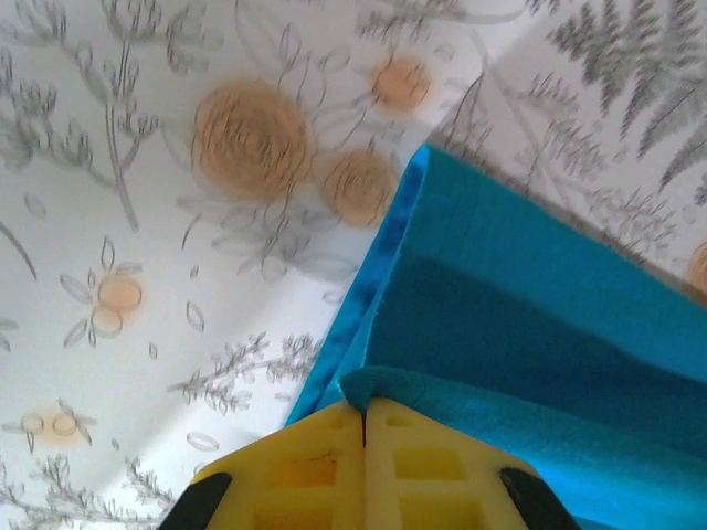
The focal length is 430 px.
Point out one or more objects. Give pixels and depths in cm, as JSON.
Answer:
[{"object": "t-shirt", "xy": [530, 320], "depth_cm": 16.6}]

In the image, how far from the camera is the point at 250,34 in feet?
0.455

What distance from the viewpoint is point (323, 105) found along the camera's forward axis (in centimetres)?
14.7

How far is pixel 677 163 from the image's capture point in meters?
0.185

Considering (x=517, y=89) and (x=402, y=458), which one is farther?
(x=517, y=89)

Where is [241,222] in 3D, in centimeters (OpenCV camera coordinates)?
(-3.9, -1.5, 14.5)

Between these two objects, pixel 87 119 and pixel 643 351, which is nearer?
pixel 87 119

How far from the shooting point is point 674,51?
17.8 centimetres

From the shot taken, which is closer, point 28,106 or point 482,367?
point 28,106

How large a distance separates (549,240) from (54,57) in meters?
0.180

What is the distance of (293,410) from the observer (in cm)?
15.5

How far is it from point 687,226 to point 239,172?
0.636ft

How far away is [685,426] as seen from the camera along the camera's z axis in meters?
0.187

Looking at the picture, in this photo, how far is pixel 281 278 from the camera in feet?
0.492

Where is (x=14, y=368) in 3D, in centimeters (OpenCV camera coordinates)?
(-10.7, 3.2, 13.3)

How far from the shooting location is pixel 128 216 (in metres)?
0.136

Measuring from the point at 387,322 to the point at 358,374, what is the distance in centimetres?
5.9

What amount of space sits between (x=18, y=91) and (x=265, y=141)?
0.072 m
